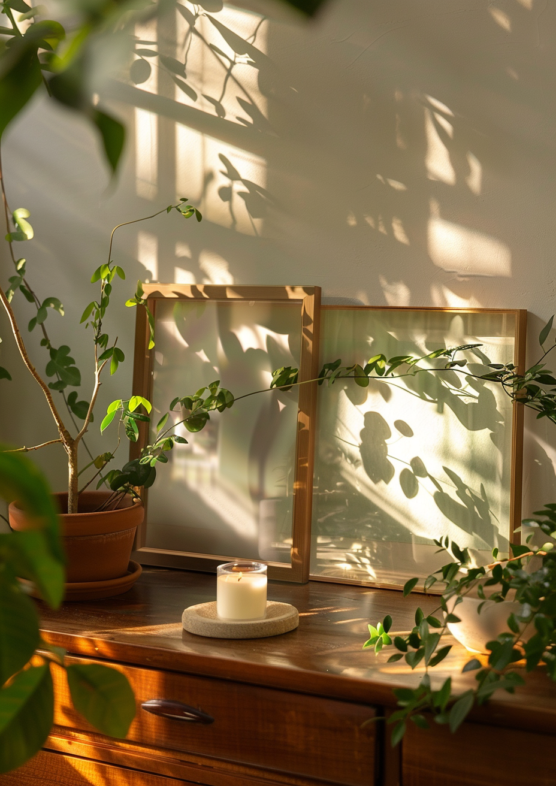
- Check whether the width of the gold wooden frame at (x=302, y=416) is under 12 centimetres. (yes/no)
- No
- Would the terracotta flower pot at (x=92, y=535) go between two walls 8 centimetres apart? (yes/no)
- No
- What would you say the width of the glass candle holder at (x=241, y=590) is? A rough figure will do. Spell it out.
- Seven centimetres
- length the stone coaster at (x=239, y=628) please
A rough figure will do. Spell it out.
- Fifteen centimetres
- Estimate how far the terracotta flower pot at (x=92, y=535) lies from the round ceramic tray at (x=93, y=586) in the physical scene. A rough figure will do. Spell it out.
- Seven centimetres
